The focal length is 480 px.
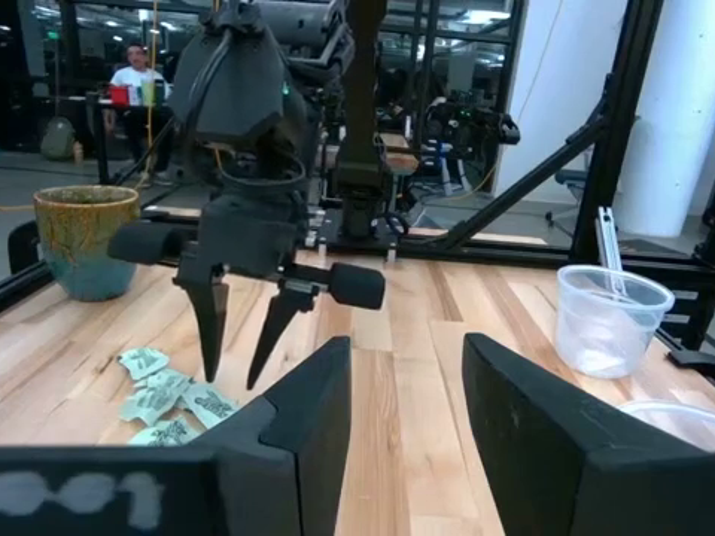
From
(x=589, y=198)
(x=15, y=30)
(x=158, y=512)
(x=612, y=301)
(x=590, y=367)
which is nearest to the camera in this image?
(x=158, y=512)

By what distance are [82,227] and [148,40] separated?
397.4 cm

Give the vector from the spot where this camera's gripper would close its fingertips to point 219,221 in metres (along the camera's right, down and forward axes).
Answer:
(-0.095, -0.048, 0.182)

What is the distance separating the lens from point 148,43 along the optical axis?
3809 mm

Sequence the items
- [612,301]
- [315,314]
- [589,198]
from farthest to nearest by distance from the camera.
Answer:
[589,198] → [315,314] → [612,301]

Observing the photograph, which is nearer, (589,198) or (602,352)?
(602,352)

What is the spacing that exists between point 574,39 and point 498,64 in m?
0.503

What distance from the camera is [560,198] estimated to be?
3.459 meters

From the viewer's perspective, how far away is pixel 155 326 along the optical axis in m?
0.492

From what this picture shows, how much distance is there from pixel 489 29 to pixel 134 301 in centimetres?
342.5

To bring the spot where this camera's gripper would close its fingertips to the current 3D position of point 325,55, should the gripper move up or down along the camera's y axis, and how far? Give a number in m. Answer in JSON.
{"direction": "up", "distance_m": 0.154}

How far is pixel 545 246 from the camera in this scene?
2.744 feet

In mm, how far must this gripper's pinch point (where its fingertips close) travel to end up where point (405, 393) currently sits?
320

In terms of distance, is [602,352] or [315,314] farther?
[315,314]

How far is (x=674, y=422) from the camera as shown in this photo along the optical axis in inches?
10.75

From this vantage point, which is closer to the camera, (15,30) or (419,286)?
(419,286)

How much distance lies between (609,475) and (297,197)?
26.1 cm

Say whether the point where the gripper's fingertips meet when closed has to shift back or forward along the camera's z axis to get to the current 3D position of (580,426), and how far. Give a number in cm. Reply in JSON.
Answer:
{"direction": "back", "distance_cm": 4.5}

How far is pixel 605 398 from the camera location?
441 mm

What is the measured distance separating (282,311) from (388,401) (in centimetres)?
13.1

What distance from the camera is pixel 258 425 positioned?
0.066 meters

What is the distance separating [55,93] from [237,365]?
459.8 centimetres

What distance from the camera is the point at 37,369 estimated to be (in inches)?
15.88

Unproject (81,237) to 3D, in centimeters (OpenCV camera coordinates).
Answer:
(-28.1, -3.1, 49.5)

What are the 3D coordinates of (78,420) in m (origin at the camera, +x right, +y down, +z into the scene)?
(-0.200, 0.110, 0.347)

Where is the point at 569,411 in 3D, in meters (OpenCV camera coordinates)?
(0.031, 0.021, 0.068)

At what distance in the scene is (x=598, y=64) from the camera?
125.80 inches
